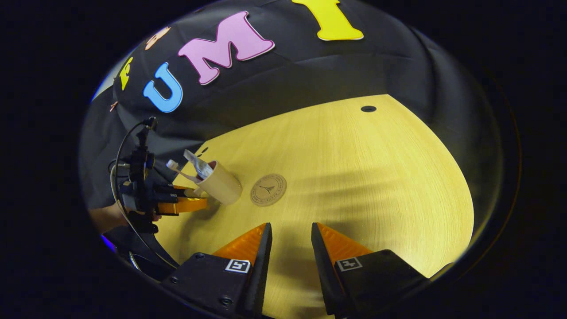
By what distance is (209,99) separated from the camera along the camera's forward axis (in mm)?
526

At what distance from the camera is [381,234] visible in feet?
0.449

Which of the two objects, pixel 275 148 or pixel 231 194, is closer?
pixel 231 194

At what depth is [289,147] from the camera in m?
0.381

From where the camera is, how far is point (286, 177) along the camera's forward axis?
301mm

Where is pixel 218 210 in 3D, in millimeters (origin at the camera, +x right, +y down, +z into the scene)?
(-164, 132, 312)

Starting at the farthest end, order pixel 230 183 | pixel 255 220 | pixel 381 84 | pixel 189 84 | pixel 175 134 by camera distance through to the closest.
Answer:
pixel 175 134 → pixel 189 84 → pixel 381 84 → pixel 230 183 → pixel 255 220

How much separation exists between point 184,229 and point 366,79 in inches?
33.06

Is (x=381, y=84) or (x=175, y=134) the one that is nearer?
(x=381, y=84)

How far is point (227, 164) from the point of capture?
46.4 cm

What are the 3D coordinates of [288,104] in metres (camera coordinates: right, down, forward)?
(0.017, -0.274, 0.541)

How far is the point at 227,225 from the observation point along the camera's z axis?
10.37 inches

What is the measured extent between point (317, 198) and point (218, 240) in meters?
0.231

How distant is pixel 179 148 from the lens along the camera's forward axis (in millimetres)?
789

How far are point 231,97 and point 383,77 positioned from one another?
2.056 feet

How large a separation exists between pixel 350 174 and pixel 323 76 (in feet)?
1.347

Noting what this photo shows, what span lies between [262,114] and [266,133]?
16.0cm

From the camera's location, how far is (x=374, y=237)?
139 mm

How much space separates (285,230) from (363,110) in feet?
1.410

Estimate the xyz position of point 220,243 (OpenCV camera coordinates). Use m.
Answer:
(-0.132, 0.189, 0.231)

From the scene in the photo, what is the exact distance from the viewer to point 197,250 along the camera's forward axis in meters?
0.232

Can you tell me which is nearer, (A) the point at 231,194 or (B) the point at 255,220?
(B) the point at 255,220

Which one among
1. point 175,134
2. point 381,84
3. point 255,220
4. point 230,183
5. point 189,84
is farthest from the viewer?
point 175,134
